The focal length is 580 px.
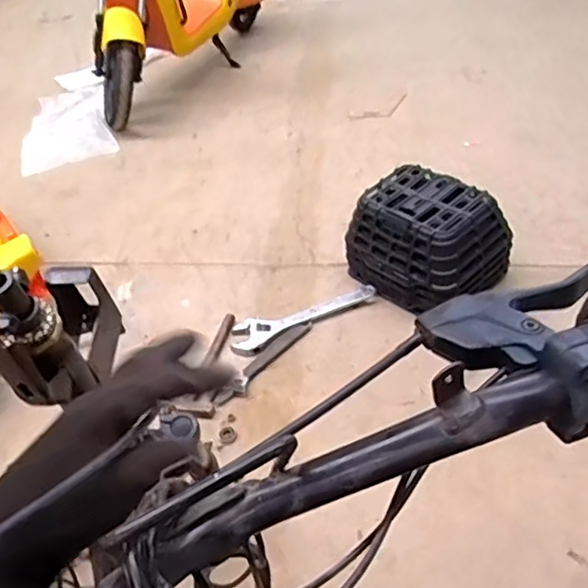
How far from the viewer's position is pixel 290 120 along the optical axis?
7.234 ft

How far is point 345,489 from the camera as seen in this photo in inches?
10.50

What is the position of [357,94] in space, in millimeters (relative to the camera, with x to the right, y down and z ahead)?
(258, -804, 2357)

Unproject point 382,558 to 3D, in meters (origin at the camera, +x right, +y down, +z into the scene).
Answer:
(0.140, 0.415, 0.919)

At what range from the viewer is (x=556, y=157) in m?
1.85

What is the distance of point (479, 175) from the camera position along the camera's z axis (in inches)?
66.23

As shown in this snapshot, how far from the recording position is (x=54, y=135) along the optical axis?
221.8 centimetres

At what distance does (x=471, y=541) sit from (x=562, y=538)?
0.14 metres

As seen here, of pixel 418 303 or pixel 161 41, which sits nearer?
pixel 418 303

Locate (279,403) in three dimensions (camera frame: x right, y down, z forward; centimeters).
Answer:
(-2.9, 22.1, 117.4)

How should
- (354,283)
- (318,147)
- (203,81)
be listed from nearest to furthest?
(354,283)
(318,147)
(203,81)

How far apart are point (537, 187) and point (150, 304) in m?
1.13

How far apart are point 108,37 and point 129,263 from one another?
0.97 metres

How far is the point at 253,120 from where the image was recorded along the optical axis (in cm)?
222.7

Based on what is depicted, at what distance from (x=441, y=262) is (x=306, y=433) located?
0.45 meters

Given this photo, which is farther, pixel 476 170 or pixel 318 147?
pixel 318 147

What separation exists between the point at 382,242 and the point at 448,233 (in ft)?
0.51

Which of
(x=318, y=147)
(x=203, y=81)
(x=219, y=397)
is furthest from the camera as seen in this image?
(x=203, y=81)

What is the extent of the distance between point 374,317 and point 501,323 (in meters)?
1.05

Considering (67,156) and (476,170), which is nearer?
(476,170)

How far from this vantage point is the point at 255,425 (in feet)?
3.74

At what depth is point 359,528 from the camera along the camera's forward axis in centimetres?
93.5

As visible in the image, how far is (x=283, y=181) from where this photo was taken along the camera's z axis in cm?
183.9
